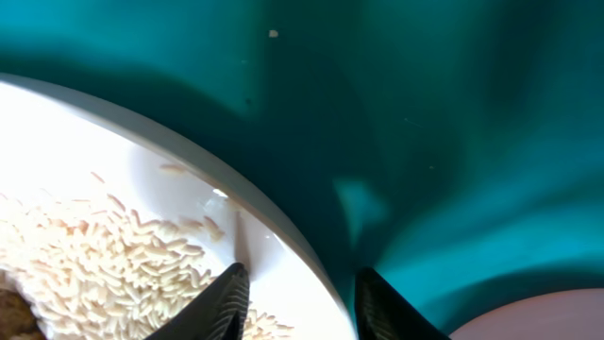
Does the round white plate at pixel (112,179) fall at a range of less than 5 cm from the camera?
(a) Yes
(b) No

(b) No

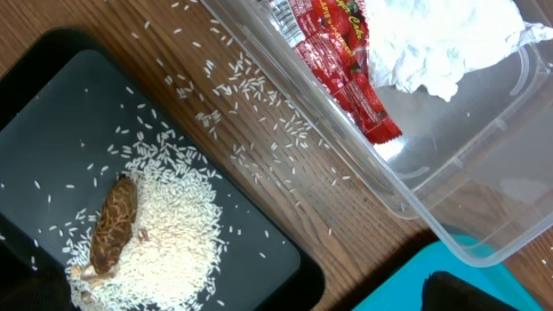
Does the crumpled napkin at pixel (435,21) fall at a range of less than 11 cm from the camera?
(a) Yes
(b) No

(b) No

